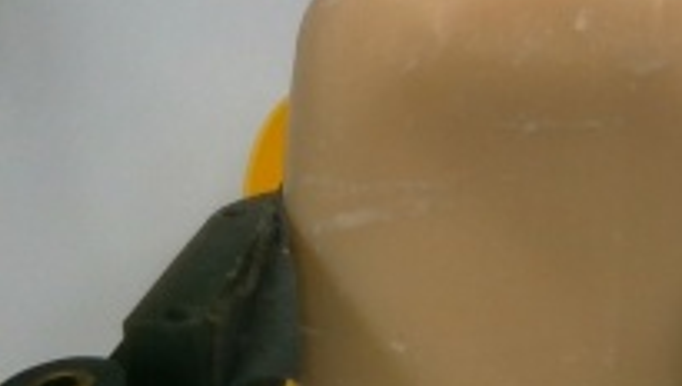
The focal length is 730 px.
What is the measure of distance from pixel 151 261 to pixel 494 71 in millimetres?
177

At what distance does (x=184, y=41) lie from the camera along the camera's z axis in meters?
0.269

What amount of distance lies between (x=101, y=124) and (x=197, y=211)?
48mm

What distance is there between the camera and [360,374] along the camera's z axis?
0.280 ft

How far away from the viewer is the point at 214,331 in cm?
6.9

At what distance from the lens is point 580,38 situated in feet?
0.242

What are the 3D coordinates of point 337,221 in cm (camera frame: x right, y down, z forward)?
(0.0, 0.3, 8.4)

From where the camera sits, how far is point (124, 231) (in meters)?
0.238

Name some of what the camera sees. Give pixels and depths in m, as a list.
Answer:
- orange holder [261,151]: 0.197 m

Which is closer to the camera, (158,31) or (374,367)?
(374,367)

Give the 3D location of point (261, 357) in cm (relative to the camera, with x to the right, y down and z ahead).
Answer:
(-0.8, 1.8, 8.0)

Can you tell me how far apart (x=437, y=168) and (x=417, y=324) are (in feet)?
0.059

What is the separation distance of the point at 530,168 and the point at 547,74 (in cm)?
1.0

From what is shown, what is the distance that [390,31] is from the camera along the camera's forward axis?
0.078 m

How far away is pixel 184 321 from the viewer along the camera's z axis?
0.068 m

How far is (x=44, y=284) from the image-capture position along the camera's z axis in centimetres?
23.3

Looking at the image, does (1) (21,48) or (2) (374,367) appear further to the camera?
(1) (21,48)
